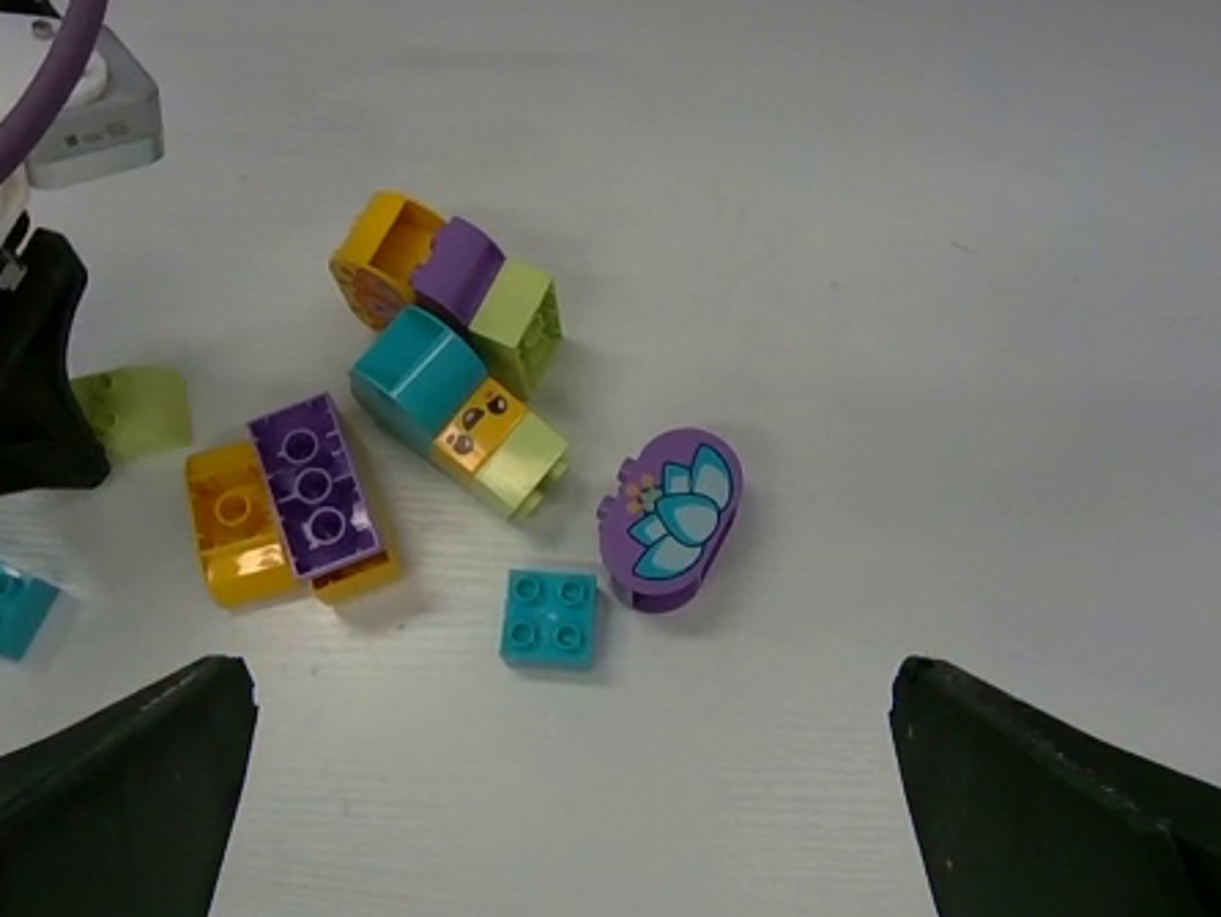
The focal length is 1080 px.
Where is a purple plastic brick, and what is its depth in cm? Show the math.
Position in the image: (669, 518)
Edges: (621, 601), (710, 434)
Apparent size = sqrt((710 - 621)^2 + (601 - 434)^2) = 189 px
True size: about 6.6 cm
Distance = focal length * true size / apparent size = 1080 * 6.6 / 189 = 37.7 cm
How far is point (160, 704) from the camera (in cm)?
12.2
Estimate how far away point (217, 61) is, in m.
0.484
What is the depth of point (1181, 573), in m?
0.385
